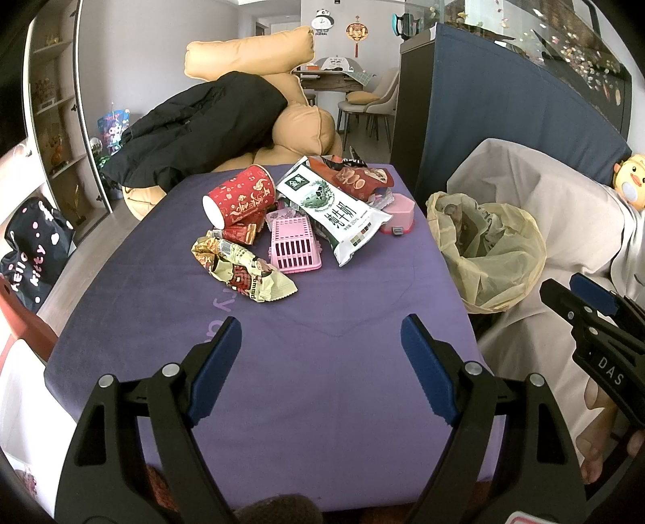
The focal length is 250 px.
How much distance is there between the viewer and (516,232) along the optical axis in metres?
0.36

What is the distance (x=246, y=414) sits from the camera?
0.17 metres

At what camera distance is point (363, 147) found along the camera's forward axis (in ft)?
7.66

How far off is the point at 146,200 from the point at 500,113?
101.2cm

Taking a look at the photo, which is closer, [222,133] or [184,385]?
[184,385]

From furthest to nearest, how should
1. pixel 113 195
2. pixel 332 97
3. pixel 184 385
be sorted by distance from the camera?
pixel 332 97 > pixel 113 195 > pixel 184 385

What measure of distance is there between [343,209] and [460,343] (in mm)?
202

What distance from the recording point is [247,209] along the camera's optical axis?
0.31m

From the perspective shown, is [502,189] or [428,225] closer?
[428,225]

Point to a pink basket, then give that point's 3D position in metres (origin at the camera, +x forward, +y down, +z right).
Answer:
(294, 242), at (0.274, -0.017, -0.028)

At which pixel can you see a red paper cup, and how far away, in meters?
(240, 200), 0.298 meters

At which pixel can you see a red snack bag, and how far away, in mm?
(356, 177), 333 mm

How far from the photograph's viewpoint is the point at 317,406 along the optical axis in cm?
17.4

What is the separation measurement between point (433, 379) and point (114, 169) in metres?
0.87

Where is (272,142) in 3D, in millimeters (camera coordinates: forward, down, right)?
(800, -408, -166)

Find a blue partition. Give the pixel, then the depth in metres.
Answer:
(504,108), 0.413 metres

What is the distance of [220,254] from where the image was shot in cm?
29.7

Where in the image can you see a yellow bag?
[489, 254]

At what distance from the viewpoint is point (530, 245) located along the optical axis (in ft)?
1.04

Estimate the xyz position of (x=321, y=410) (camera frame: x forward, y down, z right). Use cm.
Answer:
(17.1, 12.2, 0.1)

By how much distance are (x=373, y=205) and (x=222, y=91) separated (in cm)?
80.2

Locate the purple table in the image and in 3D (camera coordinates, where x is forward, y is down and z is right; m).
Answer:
(322, 342), at (0.220, 0.078, 0.003)

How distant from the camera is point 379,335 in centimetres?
22.2
